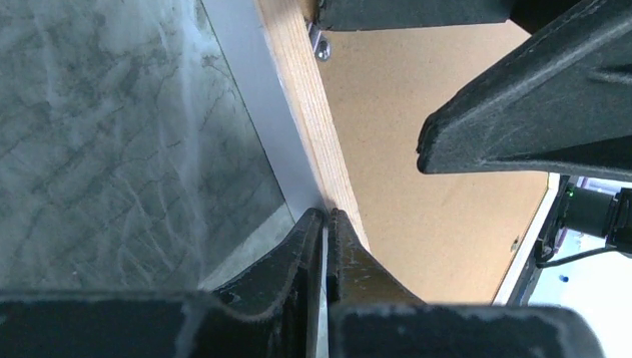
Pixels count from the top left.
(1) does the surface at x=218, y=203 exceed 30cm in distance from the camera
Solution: no
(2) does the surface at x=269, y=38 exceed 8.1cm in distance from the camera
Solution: yes
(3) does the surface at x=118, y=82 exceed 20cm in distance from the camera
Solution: no
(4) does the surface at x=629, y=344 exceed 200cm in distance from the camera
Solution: no
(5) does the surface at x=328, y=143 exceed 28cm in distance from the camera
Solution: no
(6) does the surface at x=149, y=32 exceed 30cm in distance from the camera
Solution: no
